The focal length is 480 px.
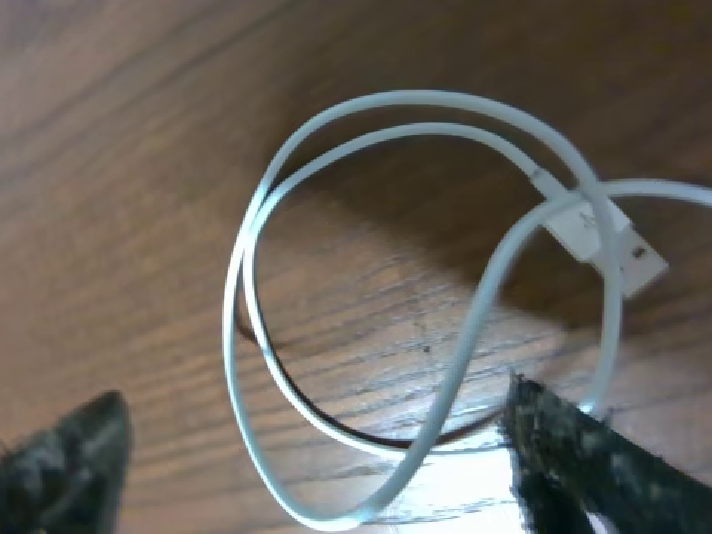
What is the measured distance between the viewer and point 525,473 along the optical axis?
92mm

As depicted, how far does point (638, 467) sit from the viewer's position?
2.60 inches

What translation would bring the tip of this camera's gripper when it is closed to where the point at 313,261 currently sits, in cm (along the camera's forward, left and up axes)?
(4.5, 0.2, 3.6)

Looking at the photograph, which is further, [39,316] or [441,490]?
[39,316]

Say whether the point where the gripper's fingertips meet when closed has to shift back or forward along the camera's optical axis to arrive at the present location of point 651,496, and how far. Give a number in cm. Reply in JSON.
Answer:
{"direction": "back", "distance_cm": 3.4}

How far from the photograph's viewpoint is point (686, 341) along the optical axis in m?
0.119

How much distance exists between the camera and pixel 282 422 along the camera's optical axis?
0.150m

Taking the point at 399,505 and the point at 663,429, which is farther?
the point at 399,505

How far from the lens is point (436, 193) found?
12.8cm

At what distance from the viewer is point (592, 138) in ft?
0.385

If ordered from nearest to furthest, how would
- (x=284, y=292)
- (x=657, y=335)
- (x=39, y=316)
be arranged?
1. (x=657, y=335)
2. (x=284, y=292)
3. (x=39, y=316)

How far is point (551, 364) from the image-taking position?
127mm

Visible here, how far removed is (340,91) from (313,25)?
0.063 ft

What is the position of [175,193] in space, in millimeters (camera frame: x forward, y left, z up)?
(148, 57, 23)

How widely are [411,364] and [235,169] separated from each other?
76 mm

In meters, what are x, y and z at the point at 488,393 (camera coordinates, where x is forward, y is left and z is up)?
(0.132, -0.035, -0.034)

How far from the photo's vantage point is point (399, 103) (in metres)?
0.127

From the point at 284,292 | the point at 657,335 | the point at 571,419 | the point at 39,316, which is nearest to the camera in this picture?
the point at 571,419

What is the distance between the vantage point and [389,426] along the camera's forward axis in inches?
5.56

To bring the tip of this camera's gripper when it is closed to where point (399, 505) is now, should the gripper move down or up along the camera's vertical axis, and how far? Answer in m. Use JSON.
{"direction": "down", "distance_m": 0.036}

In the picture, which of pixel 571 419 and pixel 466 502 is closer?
pixel 571 419

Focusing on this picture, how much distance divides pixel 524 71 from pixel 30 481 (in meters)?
0.127

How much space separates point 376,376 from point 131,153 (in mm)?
105

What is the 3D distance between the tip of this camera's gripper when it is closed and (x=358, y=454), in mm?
56

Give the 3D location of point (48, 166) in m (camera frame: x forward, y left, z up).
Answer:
(0.160, 0.109, 0.036)

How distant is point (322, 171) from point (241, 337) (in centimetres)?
5.8

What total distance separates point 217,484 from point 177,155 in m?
0.111
